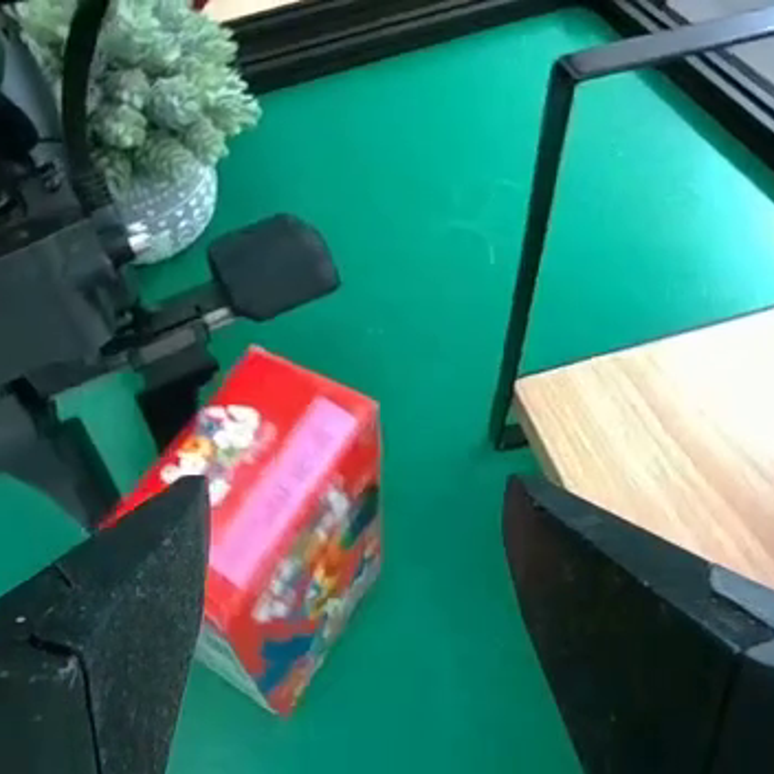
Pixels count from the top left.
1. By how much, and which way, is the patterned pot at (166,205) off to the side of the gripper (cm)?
8.2 cm left or so.
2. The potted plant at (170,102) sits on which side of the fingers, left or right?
Pretty sure it's left.
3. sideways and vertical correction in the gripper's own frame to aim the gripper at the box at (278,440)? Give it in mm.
Move 18 mm left and 20 mm down.
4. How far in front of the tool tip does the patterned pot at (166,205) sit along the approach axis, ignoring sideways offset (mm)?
Something like 274 mm.
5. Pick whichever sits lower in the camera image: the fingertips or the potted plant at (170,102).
In the camera image, the fingertips appear lower than the potted plant at (170,102).
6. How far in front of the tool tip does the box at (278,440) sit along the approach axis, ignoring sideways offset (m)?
That'd be 0.073 m.
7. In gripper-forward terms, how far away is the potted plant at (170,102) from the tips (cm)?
24.1 cm.
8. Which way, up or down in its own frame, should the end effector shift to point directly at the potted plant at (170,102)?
Go up.
